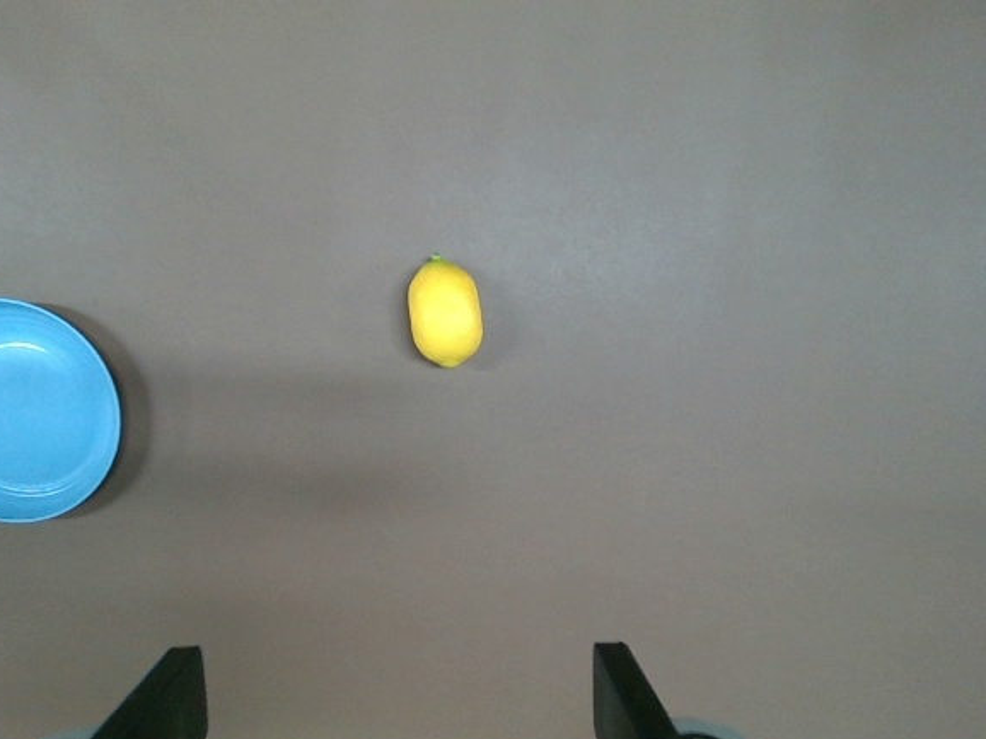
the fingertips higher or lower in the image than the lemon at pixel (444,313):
lower
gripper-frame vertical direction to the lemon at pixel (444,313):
up
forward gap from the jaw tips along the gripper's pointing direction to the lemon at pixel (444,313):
379 mm
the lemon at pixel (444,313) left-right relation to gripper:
right
